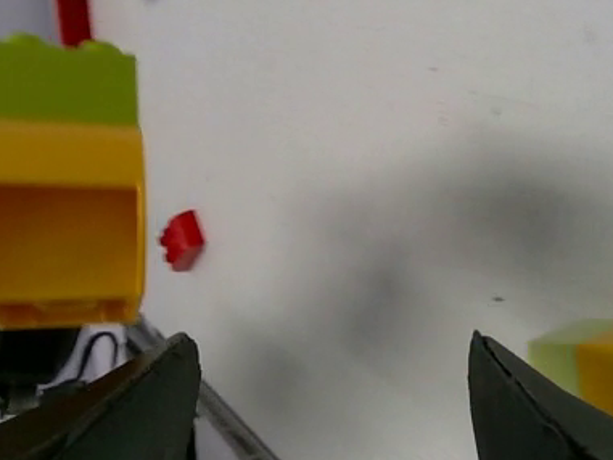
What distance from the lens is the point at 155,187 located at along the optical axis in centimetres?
61.9

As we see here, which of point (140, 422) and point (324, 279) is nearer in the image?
point (140, 422)

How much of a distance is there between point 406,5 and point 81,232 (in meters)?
0.204

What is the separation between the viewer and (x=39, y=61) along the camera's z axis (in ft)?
0.462

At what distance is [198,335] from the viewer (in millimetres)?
592

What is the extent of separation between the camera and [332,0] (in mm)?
326

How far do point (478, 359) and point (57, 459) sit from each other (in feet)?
0.292

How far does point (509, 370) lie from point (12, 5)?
0.892 meters

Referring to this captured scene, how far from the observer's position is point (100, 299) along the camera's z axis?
129 millimetres

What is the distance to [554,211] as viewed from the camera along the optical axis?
0.747ft

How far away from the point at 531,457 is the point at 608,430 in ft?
0.045

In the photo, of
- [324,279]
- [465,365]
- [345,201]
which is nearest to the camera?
[465,365]

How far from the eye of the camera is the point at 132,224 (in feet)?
0.412

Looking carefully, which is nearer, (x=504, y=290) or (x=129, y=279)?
(x=129, y=279)

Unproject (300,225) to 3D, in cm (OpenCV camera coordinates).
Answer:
(-0.3, -0.2, 39.3)

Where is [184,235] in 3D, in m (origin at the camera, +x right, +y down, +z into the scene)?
(-0.100, 0.005, 0.533)

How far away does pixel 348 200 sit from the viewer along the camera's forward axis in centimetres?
34.3

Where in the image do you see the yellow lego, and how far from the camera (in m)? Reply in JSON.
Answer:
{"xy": [57, 219], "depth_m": 0.122}
